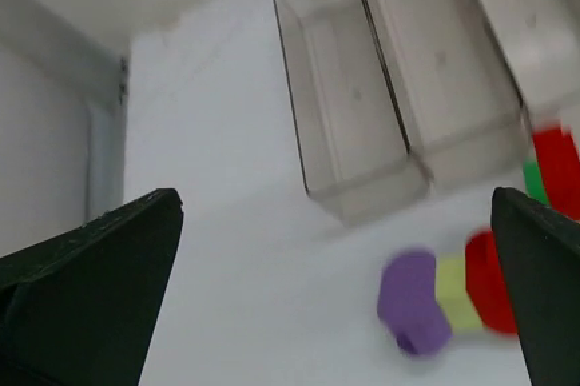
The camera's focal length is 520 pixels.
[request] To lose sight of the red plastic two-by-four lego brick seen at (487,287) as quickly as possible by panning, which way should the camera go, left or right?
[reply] left
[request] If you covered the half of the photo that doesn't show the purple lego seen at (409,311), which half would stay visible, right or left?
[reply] right
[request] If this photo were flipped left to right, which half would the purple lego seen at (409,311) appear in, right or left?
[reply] left
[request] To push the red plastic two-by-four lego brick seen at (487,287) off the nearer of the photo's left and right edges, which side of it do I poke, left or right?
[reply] left
